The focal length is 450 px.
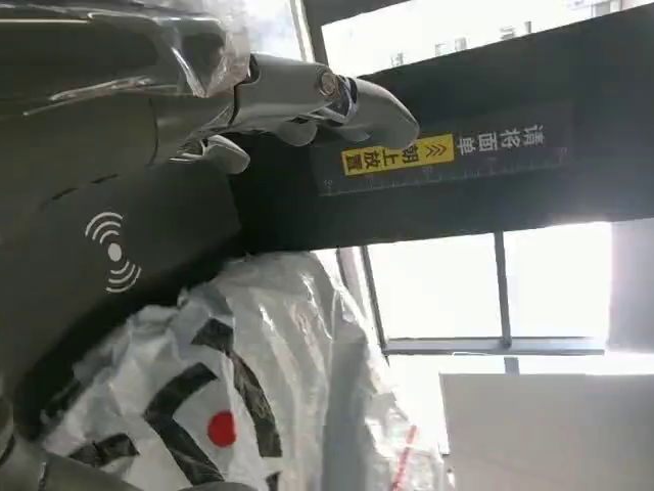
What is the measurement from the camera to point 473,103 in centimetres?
27.6

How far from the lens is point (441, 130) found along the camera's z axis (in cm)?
28.5

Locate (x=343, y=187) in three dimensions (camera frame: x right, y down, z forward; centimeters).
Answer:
(1.1, -4.0, 31.1)

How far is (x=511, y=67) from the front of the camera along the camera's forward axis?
10.43 inches

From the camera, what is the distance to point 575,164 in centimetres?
27.8

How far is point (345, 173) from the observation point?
30.7 cm

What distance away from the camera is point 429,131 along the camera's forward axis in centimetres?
28.7

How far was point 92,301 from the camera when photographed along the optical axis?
0.196 meters

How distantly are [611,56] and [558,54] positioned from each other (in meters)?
0.027

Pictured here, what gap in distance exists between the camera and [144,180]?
0.775 feet

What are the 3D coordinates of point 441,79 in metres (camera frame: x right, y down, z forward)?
(0.069, -0.101, 0.274)
